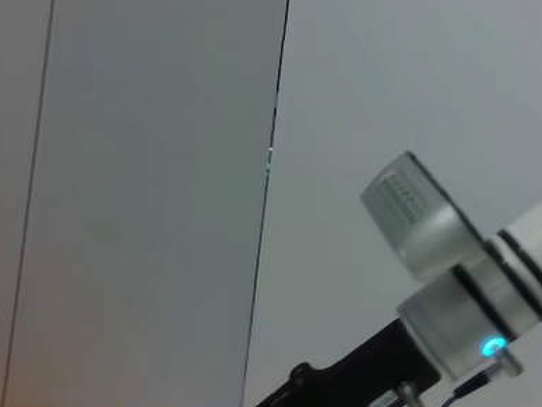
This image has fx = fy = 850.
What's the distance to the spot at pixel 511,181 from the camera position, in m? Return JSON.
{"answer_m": 0.901}
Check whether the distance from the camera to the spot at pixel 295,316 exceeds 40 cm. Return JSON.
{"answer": true}
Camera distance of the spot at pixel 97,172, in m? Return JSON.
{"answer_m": 0.680}
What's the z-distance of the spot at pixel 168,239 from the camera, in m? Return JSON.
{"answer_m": 0.794}
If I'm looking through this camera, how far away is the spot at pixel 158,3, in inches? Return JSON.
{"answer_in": 29.1}
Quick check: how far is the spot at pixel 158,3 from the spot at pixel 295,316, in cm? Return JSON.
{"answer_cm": 40.1}
